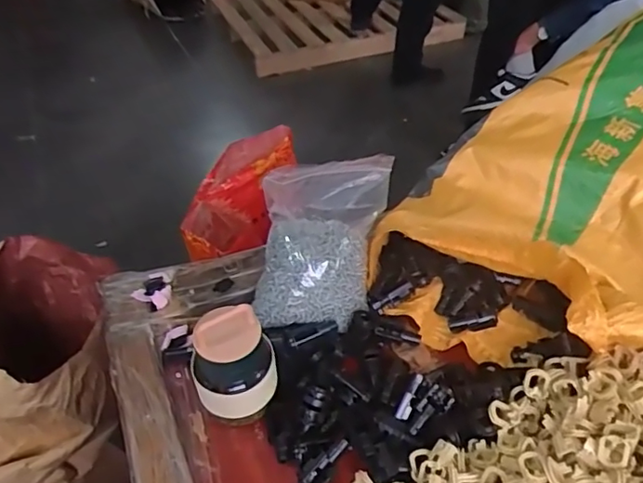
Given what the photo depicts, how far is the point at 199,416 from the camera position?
0.542 metres

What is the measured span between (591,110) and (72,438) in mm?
893

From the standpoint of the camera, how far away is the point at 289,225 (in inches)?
24.81

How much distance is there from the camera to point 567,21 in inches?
62.24

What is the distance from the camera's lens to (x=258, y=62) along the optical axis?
2.771 metres

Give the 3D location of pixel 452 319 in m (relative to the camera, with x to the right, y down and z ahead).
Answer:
(0.149, 0.089, 0.616)

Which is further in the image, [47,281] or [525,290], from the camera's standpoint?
[47,281]

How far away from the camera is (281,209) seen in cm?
60.6

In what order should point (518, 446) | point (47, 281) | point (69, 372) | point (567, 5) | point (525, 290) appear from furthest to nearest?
point (567, 5), point (47, 281), point (69, 372), point (525, 290), point (518, 446)

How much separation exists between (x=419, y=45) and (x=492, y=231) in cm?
236.3

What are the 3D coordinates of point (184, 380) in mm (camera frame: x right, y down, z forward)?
(-145, 147, 572)

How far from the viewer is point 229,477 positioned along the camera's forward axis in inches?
19.57

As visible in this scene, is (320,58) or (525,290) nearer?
(525,290)

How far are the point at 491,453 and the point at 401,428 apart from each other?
3.23 inches

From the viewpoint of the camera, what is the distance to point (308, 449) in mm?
494

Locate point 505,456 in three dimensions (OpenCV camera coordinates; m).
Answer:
(0.156, 0.182, 0.457)

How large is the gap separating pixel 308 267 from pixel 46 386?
44.7 centimetres

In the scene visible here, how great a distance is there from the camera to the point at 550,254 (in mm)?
502

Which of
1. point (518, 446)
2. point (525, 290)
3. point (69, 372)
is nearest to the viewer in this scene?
point (518, 446)

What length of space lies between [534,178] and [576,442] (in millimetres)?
321

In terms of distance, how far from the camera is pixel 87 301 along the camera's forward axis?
3.414 feet

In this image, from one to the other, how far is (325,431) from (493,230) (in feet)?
0.902

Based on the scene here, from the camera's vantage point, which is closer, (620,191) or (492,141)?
(620,191)
